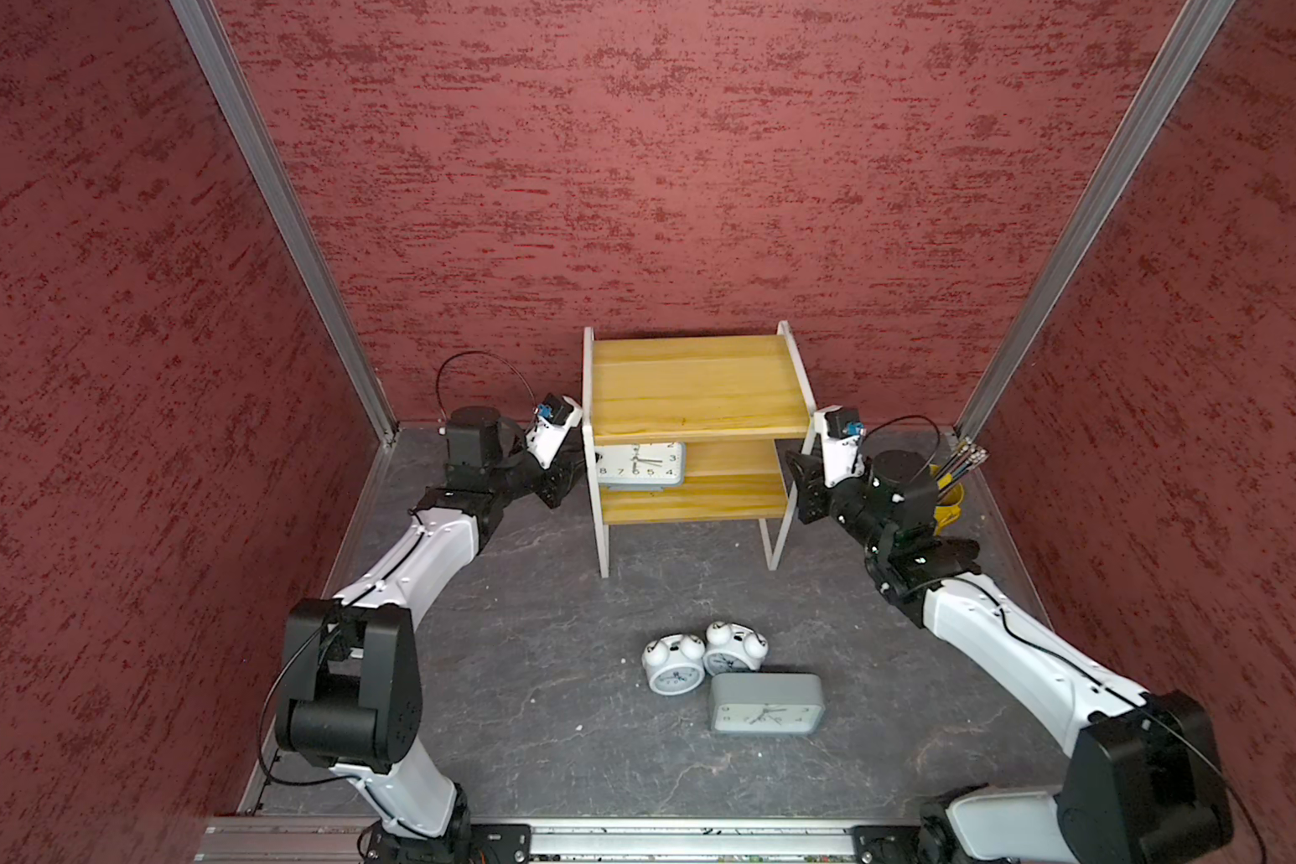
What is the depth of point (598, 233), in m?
0.945
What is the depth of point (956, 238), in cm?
95.8
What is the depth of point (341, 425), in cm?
110.2
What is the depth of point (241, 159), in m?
0.834
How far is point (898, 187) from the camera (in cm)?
89.4
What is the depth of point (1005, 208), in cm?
92.2
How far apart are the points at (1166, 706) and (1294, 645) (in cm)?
36.3
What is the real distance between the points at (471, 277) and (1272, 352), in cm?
105.4
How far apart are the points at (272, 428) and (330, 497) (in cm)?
19.5
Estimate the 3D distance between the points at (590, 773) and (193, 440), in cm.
65.8
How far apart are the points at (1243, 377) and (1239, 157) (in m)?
0.254
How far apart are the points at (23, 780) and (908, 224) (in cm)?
123.7
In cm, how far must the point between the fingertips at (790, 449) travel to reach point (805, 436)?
5.3
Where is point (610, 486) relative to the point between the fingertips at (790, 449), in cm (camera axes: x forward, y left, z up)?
10.1, 24.9, -5.0
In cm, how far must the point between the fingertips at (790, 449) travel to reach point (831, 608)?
31.3
